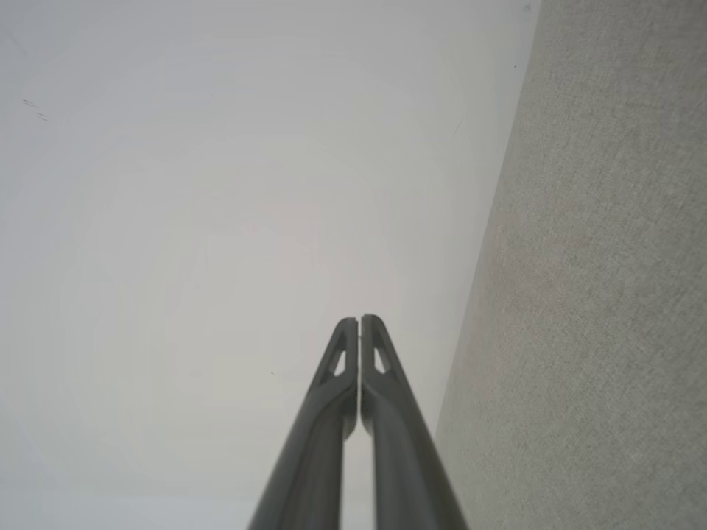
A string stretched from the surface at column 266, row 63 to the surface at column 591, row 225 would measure 453 mm.
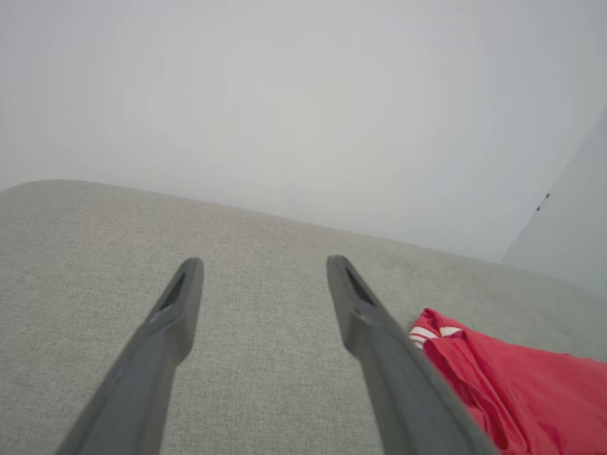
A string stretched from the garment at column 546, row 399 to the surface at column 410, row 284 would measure 164 mm.
